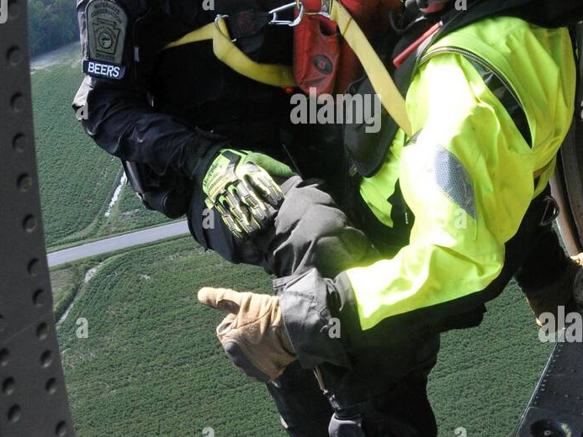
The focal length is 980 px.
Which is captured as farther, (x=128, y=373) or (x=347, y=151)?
(x=128, y=373)

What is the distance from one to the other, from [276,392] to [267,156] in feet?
2.74

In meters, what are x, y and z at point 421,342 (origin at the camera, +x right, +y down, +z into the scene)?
(0.34, 0.32, 2.54)

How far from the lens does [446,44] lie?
7.24ft

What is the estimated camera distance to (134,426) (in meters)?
3.99

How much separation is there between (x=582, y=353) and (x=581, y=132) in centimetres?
85

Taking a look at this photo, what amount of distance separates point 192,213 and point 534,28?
4.09 feet

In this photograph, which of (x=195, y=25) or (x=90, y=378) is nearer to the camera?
(x=195, y=25)

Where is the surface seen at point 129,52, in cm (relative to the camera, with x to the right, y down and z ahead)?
(-49, -51, 299)

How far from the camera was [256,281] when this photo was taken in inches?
195

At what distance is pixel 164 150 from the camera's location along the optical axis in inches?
115

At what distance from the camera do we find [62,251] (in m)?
5.27

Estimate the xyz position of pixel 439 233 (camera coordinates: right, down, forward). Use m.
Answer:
(0.30, 0.03, 2.01)

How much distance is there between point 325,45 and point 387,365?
2.99 feet

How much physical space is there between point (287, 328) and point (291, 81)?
3.71 ft

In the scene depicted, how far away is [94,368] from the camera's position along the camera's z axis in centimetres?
436

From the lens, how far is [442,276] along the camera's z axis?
6.64ft

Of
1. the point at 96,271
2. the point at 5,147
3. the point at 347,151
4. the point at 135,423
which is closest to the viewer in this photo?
the point at 5,147

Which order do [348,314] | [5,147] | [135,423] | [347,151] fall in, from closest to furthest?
[5,147] → [348,314] → [347,151] → [135,423]

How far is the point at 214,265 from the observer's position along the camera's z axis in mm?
4993

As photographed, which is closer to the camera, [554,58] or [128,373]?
[554,58]

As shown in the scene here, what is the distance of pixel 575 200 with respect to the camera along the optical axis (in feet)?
12.2

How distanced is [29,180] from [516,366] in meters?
3.31
